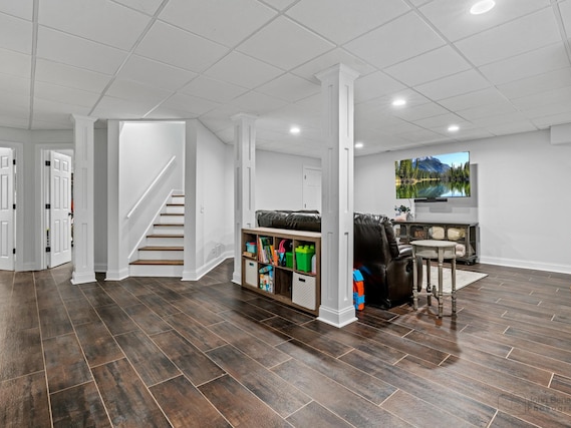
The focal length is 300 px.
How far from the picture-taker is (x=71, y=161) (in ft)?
20.7

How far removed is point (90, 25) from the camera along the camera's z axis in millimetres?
2188

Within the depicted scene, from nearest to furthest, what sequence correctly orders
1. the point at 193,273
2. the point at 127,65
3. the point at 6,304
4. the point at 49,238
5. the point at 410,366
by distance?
the point at 410,366 < the point at 127,65 < the point at 6,304 < the point at 193,273 < the point at 49,238

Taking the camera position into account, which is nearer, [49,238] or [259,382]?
[259,382]

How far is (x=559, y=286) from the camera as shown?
4144 millimetres

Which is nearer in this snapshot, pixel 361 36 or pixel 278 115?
pixel 361 36

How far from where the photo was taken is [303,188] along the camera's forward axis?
8.07 metres

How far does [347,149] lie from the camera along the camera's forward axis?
9.47ft

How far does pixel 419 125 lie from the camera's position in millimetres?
4962

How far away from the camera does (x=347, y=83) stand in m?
2.88

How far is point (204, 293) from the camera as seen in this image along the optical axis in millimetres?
3864

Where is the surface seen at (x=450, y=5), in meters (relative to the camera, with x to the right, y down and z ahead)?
(1.07, -1.36, 1.97)

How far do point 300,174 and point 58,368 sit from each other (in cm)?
654

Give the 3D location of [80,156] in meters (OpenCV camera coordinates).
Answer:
(-2.94, -0.82, 4.38)

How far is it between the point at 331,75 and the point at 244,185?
1999 millimetres

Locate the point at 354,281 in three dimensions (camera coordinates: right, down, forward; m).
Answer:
(0.74, 0.72, 3.25)

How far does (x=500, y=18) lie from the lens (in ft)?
6.92

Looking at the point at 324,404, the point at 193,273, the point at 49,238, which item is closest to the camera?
the point at 324,404

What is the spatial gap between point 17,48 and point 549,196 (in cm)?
729

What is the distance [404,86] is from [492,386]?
2.88 m

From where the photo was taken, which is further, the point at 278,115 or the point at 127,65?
the point at 278,115

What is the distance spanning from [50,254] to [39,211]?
0.77 metres

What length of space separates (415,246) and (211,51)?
265cm
